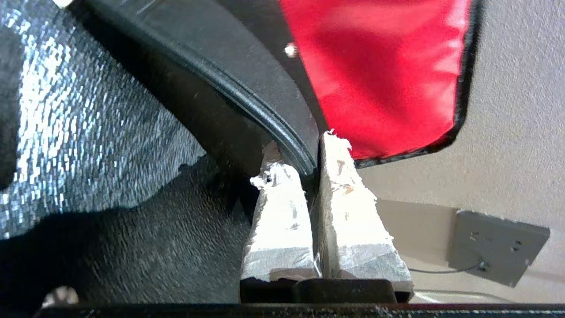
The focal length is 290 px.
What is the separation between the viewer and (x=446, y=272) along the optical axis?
50.7 cm

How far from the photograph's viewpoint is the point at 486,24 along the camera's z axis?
20.9 centimetres

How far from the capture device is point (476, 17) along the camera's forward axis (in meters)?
0.21

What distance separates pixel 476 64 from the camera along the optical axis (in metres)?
0.23

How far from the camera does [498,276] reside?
0.45 m

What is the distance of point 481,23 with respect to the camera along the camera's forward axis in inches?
8.25
